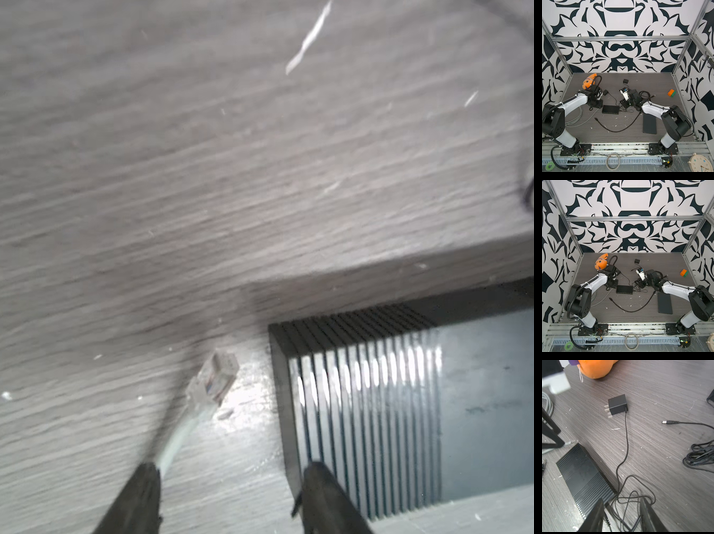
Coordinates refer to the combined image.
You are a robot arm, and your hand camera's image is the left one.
From this vantage point, how far off is the grey plug at column 216, row 377?
A. 19.0 cm B. 12.9 cm

B.

